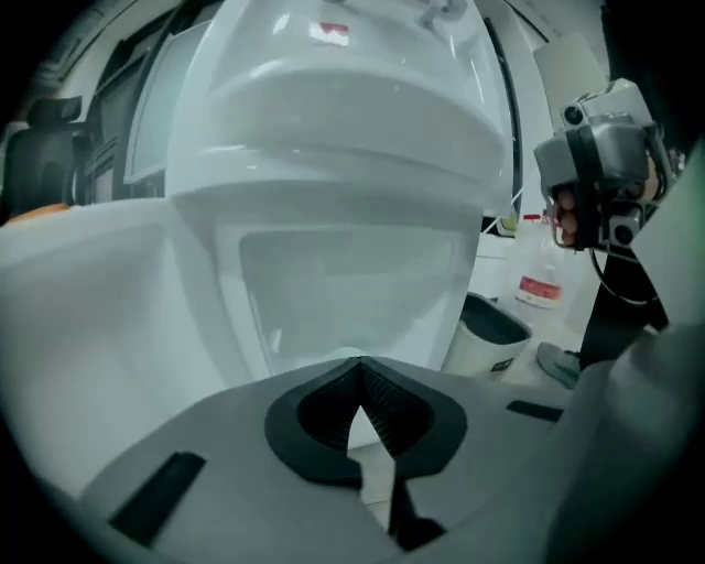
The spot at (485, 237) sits 55 centimetres from the camera.
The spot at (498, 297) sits 61 centimetres from the camera.
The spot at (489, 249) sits 57 centimetres from the camera.
